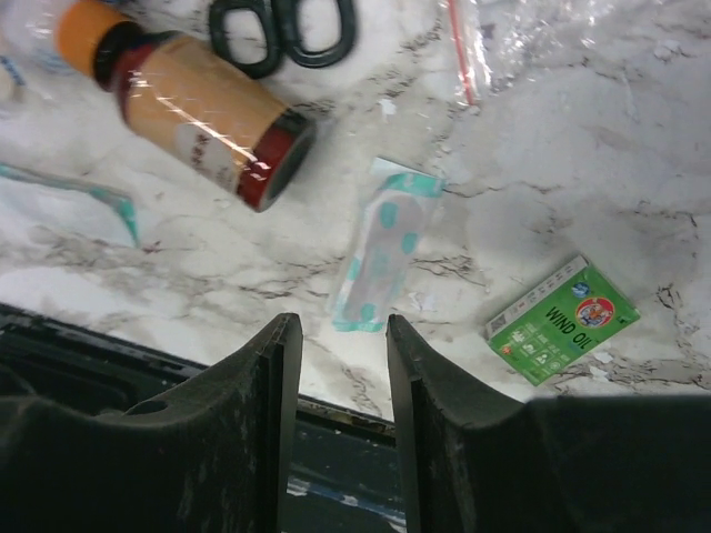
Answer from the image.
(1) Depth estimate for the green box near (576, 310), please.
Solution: It's about 7.2 inches away.
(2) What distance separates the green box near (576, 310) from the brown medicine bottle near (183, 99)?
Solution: approx 6.9 inches
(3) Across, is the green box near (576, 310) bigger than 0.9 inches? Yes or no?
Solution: Yes
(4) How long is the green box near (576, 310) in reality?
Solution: Maybe 2.2 inches.
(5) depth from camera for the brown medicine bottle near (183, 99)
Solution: About 6.2 inches.
